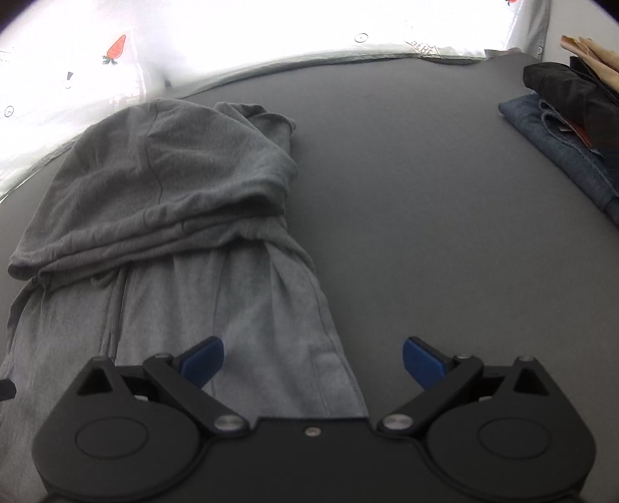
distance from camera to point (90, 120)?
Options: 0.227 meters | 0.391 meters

0.391 meters

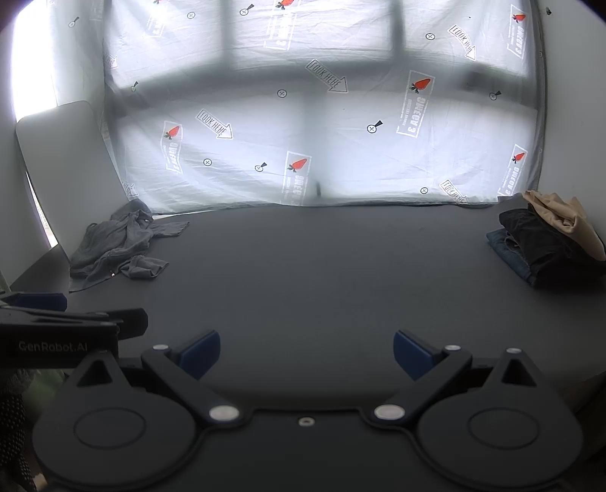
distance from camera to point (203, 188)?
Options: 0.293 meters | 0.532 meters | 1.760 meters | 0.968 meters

0.968 meters

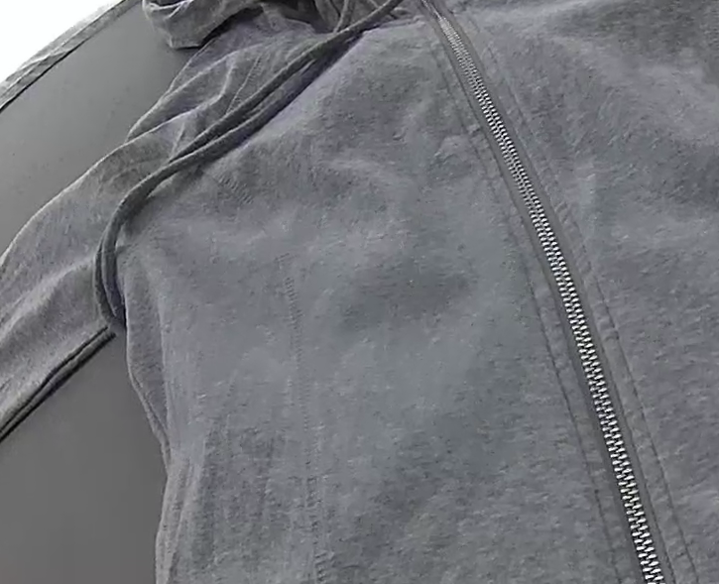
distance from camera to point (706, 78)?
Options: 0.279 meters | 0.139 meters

0.279 meters

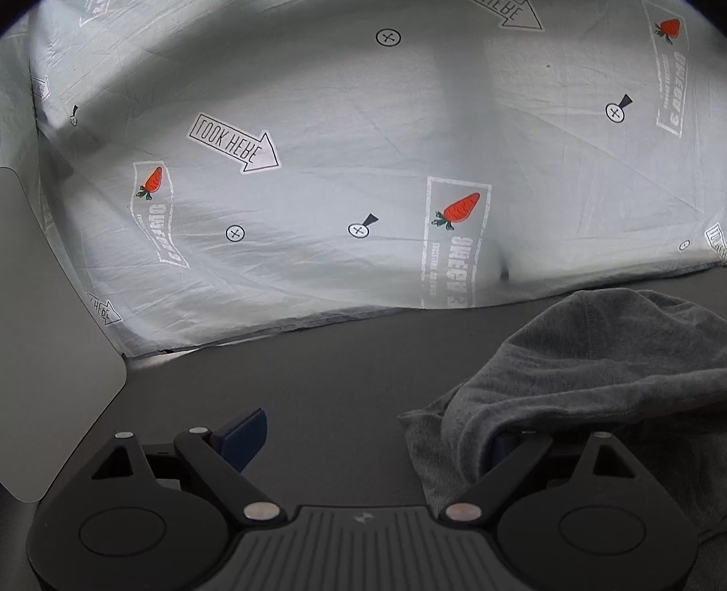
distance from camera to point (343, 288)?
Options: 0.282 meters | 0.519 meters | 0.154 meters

0.519 meters

